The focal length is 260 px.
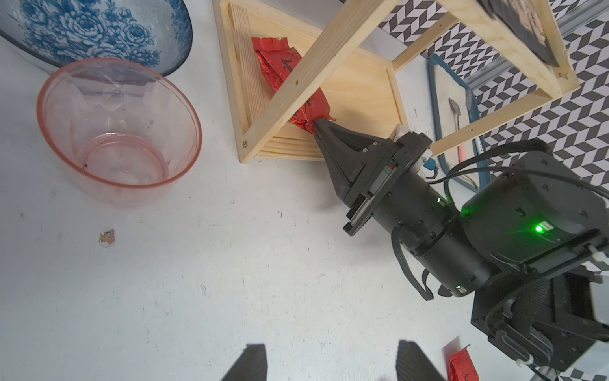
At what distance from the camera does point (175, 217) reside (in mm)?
232

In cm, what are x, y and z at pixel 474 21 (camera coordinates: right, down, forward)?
(10.1, -9.3, 15.3)

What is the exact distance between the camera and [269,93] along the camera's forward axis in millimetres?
302

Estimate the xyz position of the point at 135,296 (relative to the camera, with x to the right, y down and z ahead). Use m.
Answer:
(-0.124, 0.074, 0.201)

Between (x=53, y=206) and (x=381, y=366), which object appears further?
(x=381, y=366)

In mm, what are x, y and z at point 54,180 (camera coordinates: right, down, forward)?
(-173, -6, 196)

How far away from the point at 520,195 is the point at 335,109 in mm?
241

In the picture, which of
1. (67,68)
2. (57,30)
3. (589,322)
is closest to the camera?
(67,68)

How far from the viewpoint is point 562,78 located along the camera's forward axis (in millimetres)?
285

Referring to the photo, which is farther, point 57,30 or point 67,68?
point 57,30

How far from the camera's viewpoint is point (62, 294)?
0.595 feet

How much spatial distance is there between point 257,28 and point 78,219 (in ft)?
0.828

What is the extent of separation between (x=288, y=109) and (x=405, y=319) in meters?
0.309

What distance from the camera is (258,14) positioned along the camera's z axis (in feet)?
1.049

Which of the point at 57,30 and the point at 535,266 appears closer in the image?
the point at 535,266

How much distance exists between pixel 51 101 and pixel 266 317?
0.689 feet

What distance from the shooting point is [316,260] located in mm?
300

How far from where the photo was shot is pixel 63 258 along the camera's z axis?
0.187 metres

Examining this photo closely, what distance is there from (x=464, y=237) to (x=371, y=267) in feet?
0.511

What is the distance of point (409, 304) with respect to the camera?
1.201ft

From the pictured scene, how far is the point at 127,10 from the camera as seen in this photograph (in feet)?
0.769

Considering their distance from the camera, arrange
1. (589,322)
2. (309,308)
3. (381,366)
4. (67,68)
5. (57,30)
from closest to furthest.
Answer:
(67,68)
(589,322)
(57,30)
(309,308)
(381,366)

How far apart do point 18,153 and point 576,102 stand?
0.945 m
